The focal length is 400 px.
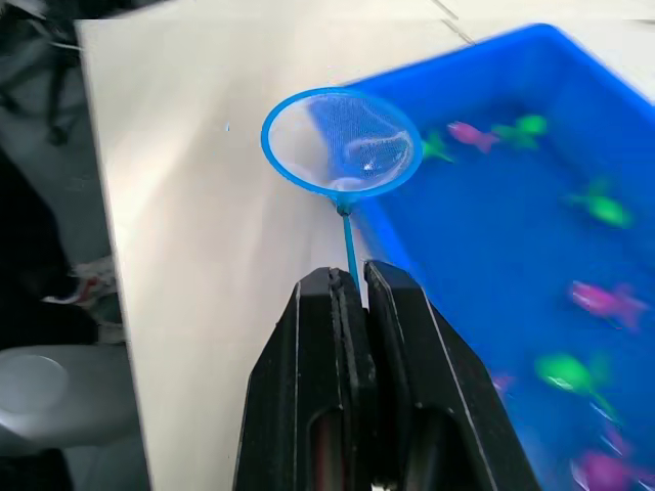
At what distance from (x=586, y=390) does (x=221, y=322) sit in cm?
20.9

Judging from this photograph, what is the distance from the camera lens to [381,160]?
19.0cm

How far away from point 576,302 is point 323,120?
173 mm

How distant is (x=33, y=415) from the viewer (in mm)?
338

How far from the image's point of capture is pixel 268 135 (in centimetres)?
17.5

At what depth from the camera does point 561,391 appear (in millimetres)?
200

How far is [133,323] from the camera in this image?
266mm

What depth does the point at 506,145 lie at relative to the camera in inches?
11.47

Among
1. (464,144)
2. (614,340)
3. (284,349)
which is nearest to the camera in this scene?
(284,349)

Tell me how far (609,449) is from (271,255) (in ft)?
0.702

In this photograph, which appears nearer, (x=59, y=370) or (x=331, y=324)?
(x=331, y=324)

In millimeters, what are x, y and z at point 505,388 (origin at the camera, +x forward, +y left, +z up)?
(207, -93, -76)

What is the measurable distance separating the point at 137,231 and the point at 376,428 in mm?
293

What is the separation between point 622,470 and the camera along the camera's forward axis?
18.2 cm

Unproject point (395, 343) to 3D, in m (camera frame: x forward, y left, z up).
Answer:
(0.064, -0.011, -0.016)

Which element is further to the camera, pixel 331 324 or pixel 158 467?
pixel 158 467

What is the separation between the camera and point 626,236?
24.2cm

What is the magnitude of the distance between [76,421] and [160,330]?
184mm

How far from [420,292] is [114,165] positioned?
35.7 cm

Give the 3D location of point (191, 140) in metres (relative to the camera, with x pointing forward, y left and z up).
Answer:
(0.359, 0.121, 0.092)

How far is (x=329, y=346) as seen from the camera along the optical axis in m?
0.063

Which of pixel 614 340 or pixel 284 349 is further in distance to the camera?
pixel 614 340

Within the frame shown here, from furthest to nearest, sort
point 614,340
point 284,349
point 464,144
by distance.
point 464,144
point 614,340
point 284,349
